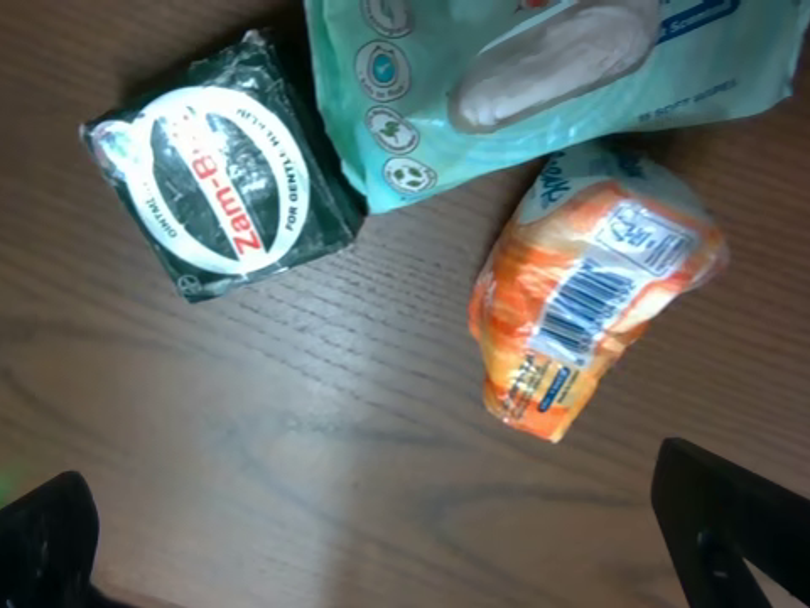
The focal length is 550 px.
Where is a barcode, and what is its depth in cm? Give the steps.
Location: (591, 298)
Opposite edges: (552, 353), (609, 272)
Span in pixels = √((609 - 552)² + (353 - 272)²) = 99 px
Real span ≈ 2.4 cm
Distance from the camera = focal length · real span / span in pixels = 550 · 2.4 / 99 = 13.3 cm
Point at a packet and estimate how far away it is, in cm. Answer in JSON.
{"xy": [610, 244], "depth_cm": 12.1}
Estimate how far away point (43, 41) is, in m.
0.168
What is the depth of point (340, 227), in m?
0.157
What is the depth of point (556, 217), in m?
0.126
